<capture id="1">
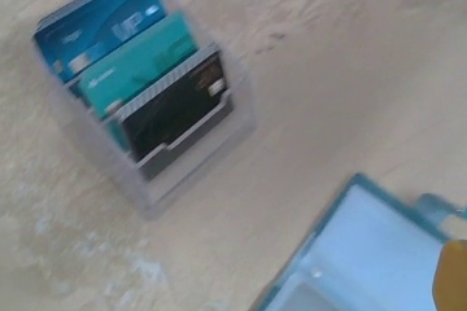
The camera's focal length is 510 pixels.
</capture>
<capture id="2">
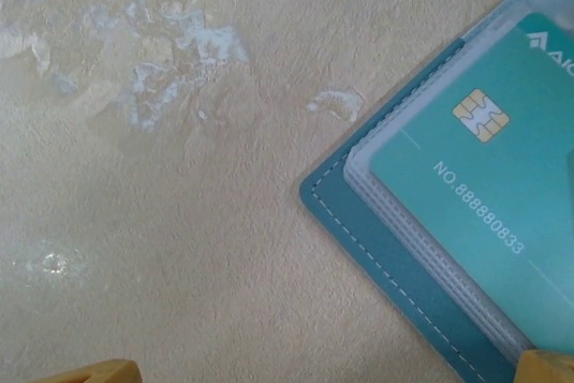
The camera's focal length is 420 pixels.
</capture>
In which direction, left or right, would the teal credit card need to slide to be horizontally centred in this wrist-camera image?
left

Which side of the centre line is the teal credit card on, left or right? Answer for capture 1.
left

